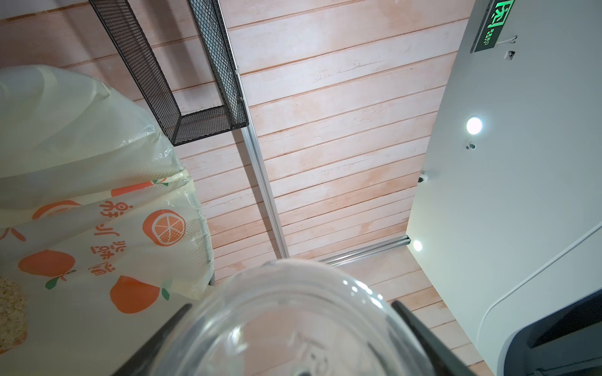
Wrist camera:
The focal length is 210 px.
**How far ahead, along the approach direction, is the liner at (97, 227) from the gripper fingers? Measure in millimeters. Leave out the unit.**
152

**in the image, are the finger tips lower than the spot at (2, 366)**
no

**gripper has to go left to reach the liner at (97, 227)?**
yes

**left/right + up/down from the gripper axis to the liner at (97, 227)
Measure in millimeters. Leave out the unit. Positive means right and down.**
(-244, 66)

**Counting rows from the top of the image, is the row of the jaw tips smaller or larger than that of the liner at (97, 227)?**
larger

